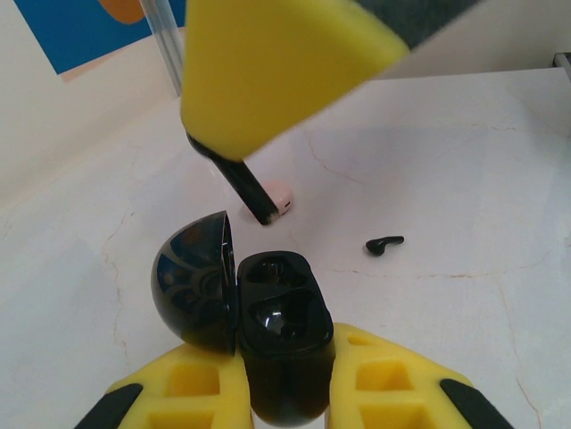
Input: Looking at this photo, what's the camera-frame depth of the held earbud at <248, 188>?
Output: 81mm
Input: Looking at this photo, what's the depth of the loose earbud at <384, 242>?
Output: 286mm
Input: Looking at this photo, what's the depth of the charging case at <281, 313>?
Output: 82mm
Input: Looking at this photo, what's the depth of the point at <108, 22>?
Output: 655mm
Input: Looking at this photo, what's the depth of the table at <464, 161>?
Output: 369mm
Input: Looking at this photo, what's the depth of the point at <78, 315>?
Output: 306mm
